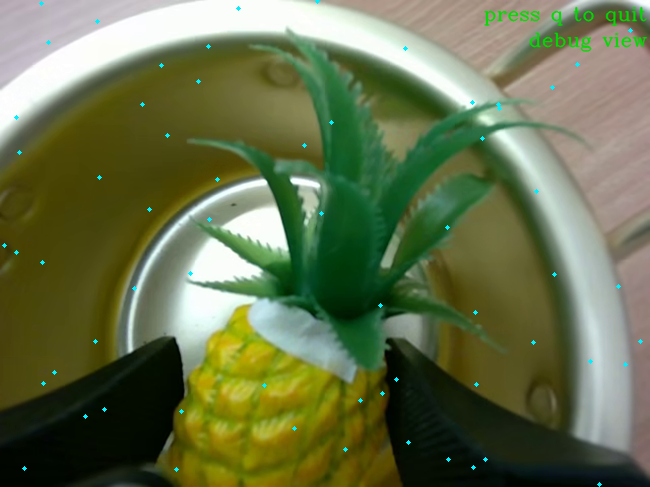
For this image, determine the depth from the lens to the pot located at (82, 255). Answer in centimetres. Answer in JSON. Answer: {"value_cm": 14.0}
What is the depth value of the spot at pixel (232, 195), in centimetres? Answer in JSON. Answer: {"value_cm": 16.3}
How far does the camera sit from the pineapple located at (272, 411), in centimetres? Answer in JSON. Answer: {"value_cm": 8.1}
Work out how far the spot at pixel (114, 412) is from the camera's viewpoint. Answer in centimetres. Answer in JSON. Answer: {"value_cm": 8.4}
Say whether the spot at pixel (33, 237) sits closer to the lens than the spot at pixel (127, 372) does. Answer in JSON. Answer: {"value": false}
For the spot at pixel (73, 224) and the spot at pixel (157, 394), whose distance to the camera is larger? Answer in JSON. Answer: {"value": "spot at pixel (73, 224)"}
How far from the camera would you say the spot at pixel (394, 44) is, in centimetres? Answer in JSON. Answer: {"value_cm": 9.7}
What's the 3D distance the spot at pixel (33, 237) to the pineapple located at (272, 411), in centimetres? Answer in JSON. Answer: {"value_cm": 9.8}
